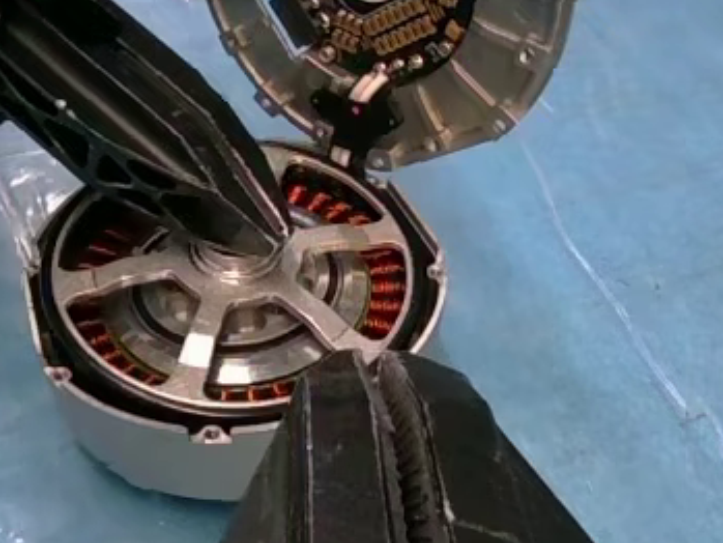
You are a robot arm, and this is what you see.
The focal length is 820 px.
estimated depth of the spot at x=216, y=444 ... 0.152 m.
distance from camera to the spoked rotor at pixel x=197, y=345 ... 0.162 m.
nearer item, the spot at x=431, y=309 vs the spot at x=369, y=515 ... The spot at x=369, y=515.
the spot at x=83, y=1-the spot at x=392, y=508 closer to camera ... The spot at x=392, y=508.
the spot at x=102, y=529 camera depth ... 0.172 m.
